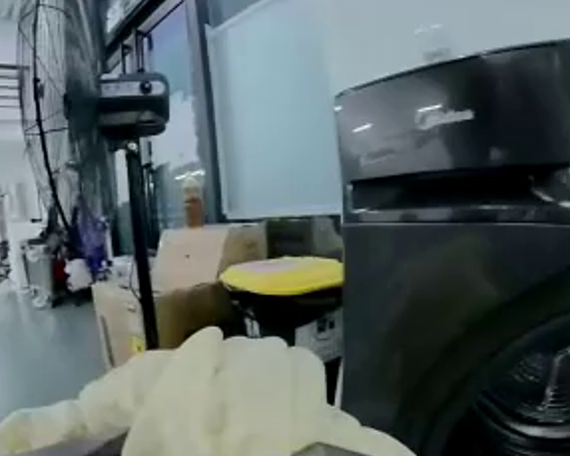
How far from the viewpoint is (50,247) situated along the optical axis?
106.36 inches

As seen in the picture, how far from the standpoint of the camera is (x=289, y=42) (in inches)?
61.51

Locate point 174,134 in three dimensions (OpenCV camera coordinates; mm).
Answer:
(-789, -726, 2147)

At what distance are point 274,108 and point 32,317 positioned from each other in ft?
8.835

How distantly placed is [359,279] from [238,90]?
1.766m

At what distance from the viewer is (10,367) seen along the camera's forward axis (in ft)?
3.659

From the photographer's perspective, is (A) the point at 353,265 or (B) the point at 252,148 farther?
(B) the point at 252,148

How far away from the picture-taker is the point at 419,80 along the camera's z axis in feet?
0.852

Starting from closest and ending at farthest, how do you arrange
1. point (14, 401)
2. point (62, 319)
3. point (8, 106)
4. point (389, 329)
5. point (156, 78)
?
point (389, 329) → point (156, 78) → point (14, 401) → point (62, 319) → point (8, 106)

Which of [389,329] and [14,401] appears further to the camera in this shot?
[14,401]

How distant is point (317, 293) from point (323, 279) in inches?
1.94

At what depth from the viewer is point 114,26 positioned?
233.9cm

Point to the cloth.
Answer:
[194, 425]

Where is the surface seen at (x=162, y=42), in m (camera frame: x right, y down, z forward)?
(-0.886, -1.545, 2.180)

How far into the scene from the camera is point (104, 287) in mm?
1117

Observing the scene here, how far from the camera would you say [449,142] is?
248mm

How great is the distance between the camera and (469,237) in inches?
9.45

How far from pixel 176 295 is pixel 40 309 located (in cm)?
248.4
